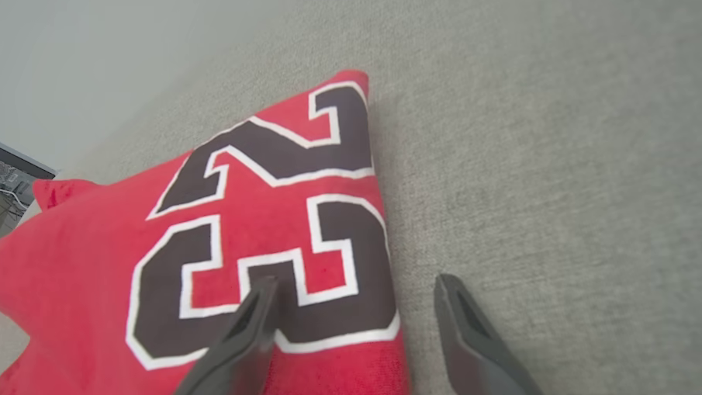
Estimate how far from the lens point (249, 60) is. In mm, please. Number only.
249
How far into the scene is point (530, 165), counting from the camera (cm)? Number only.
9.9
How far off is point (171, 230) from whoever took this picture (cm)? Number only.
11.3
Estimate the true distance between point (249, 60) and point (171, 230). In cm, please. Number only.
16.4
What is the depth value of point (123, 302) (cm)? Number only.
11.2
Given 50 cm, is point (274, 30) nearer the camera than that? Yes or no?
Yes
